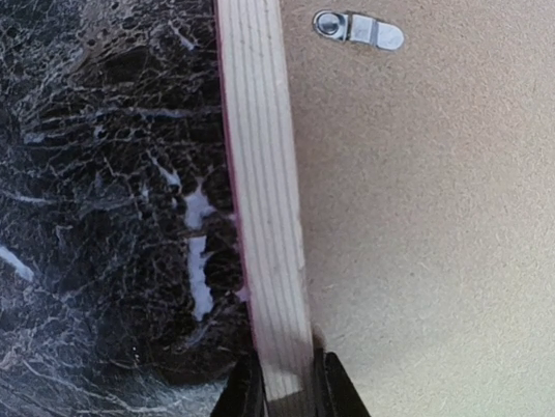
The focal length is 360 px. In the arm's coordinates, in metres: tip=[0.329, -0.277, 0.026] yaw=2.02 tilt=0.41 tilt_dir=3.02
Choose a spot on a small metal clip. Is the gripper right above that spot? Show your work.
Small metal clip: pixel (339, 27)
Spot straight below the gripper: (280, 349)
Error right in the image ≈ 0.018 m
Error up in the image ≈ 0.098 m
Image right, in the arm's axes = (cos(yaw), sin(yaw)) = (cos(2.02), sin(2.02)) = (-0.434, 0.901)
Image up, in the arm's axes = (-sin(yaw), cos(yaw)) = (-0.901, -0.434)
Move = error right × image right + error up × image up = 0.018 × (-0.434, 0.901) + 0.098 × (-0.901, -0.434) = (-0.096, -0.026) m
New position = tip + move = (0.329, -0.277) + (-0.096, -0.026) = (0.233, -0.303) m
Length of the move = √((-0.096)² + (-0.026)²) = 0.099 m
Lined up (within 0.02 m)? 0.099 ≥ 0.02, so no
